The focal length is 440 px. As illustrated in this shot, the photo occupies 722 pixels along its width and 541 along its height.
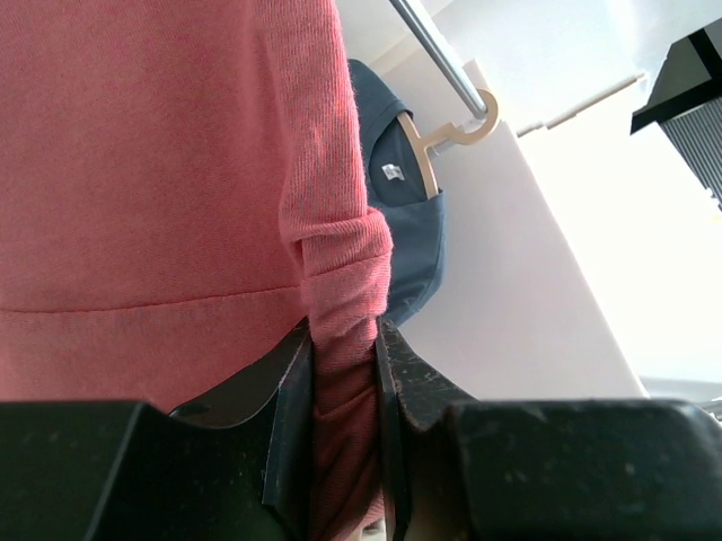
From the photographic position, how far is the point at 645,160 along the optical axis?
167.8 cm

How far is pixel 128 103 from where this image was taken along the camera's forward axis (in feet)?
0.513

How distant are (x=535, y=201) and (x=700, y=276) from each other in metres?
1.259

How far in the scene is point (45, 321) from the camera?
0.164m

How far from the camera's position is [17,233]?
16.6 centimetres

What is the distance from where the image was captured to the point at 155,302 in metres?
0.160

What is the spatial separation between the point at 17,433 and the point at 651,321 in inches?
72.69

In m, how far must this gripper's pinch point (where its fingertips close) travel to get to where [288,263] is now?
0.029

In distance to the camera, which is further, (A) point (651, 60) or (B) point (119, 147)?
(A) point (651, 60)

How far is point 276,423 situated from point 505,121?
30.38 inches

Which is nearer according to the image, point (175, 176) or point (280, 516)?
point (280, 516)

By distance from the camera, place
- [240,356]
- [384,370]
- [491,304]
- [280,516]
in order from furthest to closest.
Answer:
[491,304] → [240,356] → [384,370] → [280,516]

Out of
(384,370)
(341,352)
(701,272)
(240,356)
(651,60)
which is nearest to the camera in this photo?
(384,370)

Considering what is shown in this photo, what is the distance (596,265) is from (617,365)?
118.8 cm

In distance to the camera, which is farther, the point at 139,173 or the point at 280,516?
the point at 139,173

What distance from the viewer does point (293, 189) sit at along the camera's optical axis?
0.118 m

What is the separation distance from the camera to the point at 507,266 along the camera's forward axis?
73.7cm

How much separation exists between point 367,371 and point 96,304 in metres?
0.110

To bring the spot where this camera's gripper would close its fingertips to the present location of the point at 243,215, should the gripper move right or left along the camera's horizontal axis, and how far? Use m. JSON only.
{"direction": "left", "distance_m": 0.037}

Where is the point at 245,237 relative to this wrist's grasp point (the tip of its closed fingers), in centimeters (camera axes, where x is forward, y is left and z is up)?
(0.6, 3.6, 3.0)

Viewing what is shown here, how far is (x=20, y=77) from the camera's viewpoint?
161 mm

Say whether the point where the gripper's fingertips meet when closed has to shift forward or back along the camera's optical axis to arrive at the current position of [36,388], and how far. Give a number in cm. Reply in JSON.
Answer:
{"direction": "forward", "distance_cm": 1.9}

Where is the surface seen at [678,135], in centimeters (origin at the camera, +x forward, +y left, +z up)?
(293.0, -211.0, 94.8)

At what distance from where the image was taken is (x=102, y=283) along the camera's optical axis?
162 millimetres

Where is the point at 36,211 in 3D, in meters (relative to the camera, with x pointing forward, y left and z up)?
(0.164, 0.123, 0.025)

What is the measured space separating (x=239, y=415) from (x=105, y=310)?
12.0cm

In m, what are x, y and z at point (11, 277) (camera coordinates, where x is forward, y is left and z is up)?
(0.166, 0.134, 0.000)
